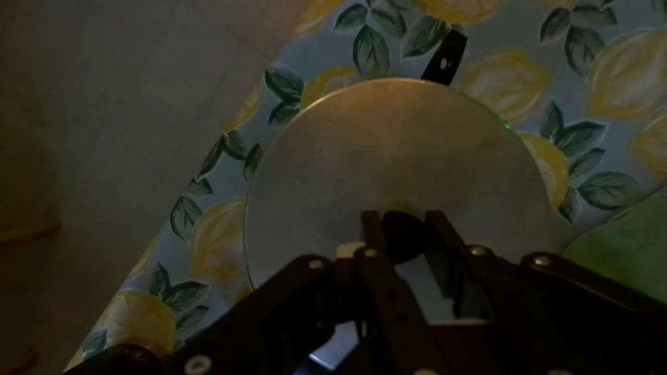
From this vantage point, how far off is the lid at (385, 145)?
A) 13.7 inches
B) 6.9 inches
B)
Estimate the camera's range to point (89, 303).
A) 47.0 inches
B) 97.0 inches
A)
Distance of point (120, 37) from the lens?
A) 89.0 inches
B) 353.1 inches
C) 44.7 inches
D) 177.3 inches
C)
